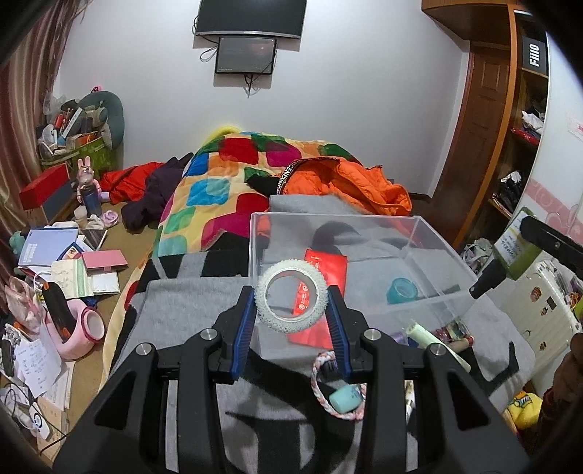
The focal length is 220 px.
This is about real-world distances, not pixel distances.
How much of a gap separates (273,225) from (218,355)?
0.733ft

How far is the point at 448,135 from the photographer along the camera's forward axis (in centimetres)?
181.5

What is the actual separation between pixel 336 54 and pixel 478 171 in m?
1.621

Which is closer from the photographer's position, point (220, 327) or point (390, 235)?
point (220, 327)

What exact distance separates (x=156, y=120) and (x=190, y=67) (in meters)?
0.476

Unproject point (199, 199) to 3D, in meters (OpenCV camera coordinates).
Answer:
(-0.266, -0.104, 0.605)

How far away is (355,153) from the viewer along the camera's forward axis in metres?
1.866

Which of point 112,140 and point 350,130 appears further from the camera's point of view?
point 350,130

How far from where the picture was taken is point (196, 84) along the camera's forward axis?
123.9cm

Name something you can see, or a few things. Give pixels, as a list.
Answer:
- clear bin [430,252]

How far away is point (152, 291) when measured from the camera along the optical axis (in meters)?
0.233

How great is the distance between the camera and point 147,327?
0.196 m

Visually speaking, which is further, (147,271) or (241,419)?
(147,271)

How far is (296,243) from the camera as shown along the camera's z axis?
0.304m

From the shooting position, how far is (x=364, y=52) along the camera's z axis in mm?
1269

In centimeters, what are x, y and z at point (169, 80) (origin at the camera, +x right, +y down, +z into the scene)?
(-88.7, -112.5, 115.3)

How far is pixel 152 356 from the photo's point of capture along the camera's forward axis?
60 millimetres

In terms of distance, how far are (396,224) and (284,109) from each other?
1.543 m
